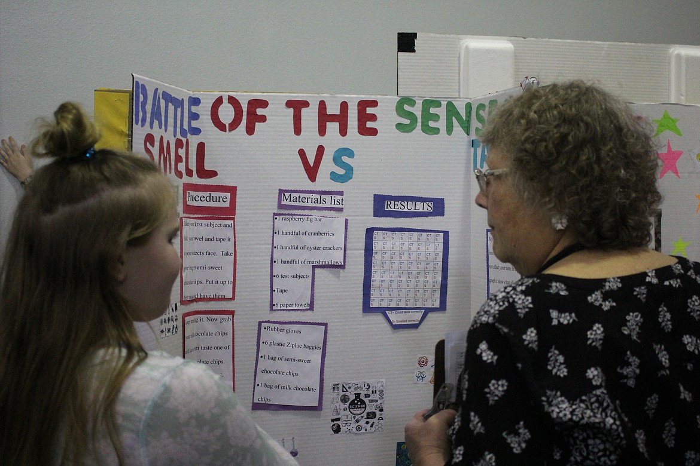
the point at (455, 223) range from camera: 6 feet
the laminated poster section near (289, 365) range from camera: 6 feet
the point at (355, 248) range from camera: 6 feet
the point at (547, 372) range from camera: 4 feet
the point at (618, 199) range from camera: 4 feet
